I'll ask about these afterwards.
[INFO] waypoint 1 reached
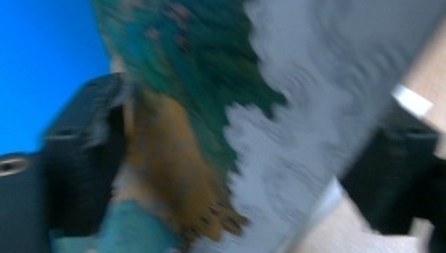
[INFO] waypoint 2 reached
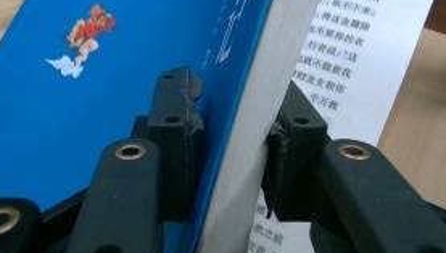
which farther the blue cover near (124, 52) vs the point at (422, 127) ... The point at (422, 127)
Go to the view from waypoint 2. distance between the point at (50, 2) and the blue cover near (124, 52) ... 5.7 centimetres
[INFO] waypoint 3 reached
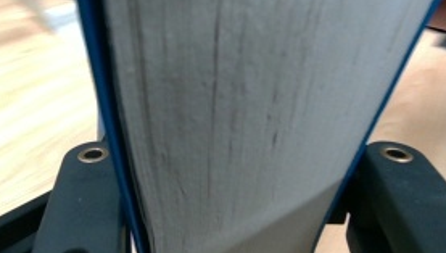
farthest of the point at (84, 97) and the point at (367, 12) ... The point at (84, 97)
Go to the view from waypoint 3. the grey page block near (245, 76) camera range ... 5.2 centimetres
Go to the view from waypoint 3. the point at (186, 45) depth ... 4.6 centimetres
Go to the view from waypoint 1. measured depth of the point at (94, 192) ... 7.6 centimetres
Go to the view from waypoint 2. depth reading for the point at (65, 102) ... 14.4 centimetres
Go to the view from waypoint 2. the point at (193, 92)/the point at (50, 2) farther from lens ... The point at (50, 2)
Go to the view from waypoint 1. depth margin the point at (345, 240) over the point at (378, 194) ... 5.7 centimetres
